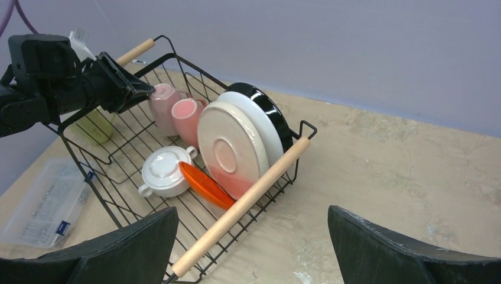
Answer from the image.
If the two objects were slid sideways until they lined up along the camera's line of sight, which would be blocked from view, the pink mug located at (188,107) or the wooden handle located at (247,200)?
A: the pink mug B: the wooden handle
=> A: the pink mug
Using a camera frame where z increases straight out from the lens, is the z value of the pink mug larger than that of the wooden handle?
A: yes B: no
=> A: yes
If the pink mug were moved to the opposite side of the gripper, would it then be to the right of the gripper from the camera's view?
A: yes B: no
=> A: yes
